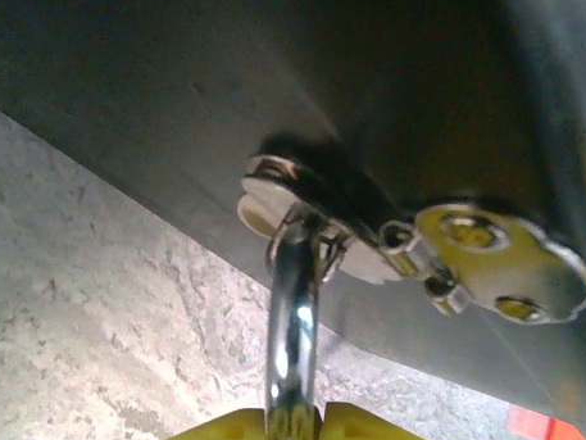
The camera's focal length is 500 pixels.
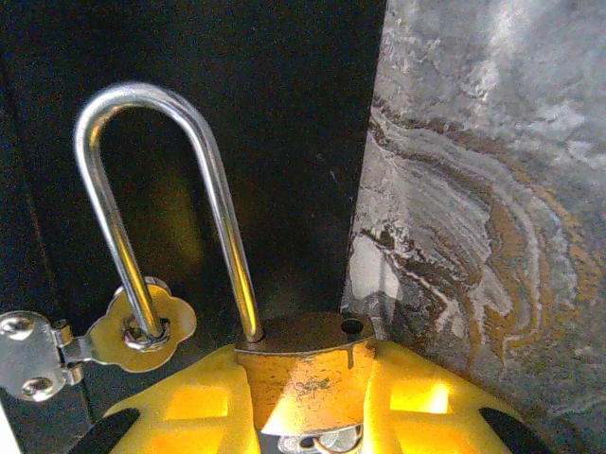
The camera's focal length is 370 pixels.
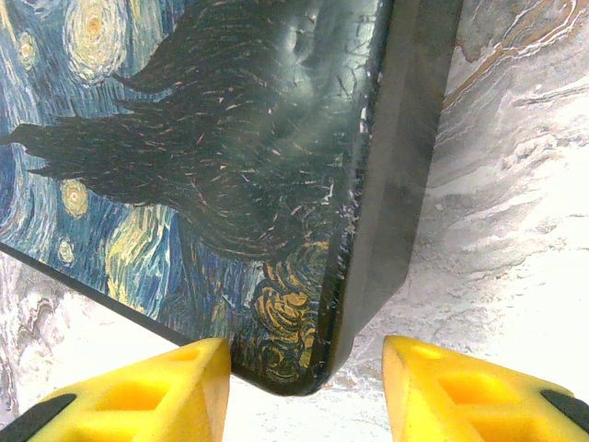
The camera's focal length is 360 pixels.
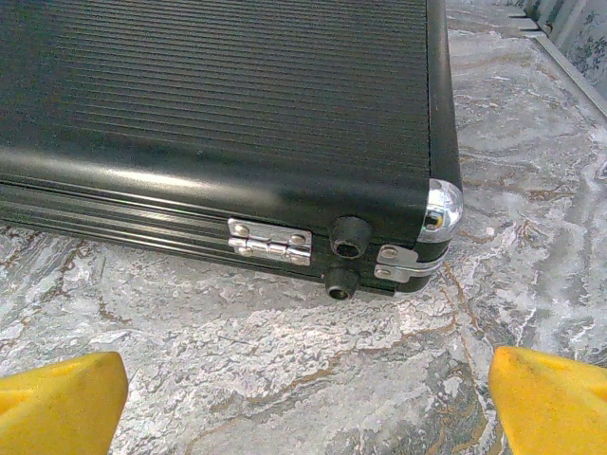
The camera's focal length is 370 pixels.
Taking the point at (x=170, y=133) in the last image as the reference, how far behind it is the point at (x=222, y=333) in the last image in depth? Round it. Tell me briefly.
Roughly 2cm.
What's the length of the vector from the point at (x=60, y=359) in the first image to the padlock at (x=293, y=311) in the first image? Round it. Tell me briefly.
Around 6cm, point to point.
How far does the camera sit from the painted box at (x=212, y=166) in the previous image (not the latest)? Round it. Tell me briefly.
The camera is 9cm from the painted box at (x=212, y=166) in the previous image (not the latest).
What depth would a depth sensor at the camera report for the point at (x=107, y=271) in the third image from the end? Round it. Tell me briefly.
Estimated at 10cm.
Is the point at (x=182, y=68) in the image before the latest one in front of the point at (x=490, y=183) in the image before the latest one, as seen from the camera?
Yes.
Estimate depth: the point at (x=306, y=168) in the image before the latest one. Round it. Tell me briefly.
Somewhere near 8cm.
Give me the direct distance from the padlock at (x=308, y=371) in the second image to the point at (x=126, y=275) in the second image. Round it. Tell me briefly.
About 4cm, straight-line.
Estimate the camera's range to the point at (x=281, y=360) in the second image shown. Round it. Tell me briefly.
The camera is 8cm from the point at (x=281, y=360) in the second image shown.
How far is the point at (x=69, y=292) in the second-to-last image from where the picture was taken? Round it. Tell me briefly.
Depth: 29cm.
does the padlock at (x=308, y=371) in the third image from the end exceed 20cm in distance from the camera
No.
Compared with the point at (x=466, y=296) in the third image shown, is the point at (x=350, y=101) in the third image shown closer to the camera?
Yes.
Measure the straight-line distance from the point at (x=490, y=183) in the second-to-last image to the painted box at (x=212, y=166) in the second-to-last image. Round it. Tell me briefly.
It's about 10cm.
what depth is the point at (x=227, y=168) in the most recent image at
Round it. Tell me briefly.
About 13cm.
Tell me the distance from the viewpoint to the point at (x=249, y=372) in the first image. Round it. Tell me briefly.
It's about 13cm away.
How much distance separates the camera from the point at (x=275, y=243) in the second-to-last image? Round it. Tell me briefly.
Depth: 8cm.
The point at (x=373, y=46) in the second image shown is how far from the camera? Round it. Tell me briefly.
About 8cm from the camera.
